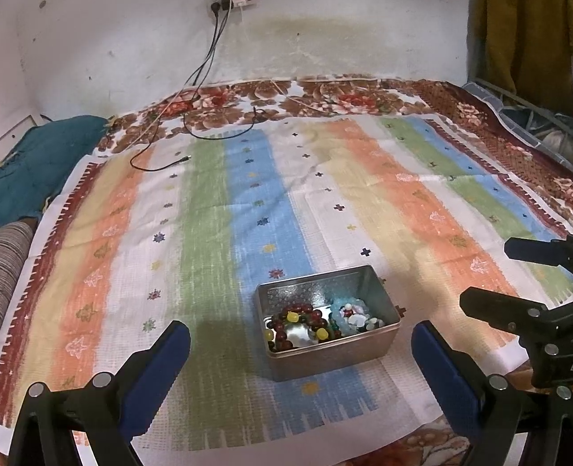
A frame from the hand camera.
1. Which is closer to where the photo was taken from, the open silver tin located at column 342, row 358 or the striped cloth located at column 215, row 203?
the open silver tin
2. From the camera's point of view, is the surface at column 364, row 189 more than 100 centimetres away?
no
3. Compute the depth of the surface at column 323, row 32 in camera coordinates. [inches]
around 35.2 inches
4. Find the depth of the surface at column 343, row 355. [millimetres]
around 263 millimetres
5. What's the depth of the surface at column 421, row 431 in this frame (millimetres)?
around 194 millimetres
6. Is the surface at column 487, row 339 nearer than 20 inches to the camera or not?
yes
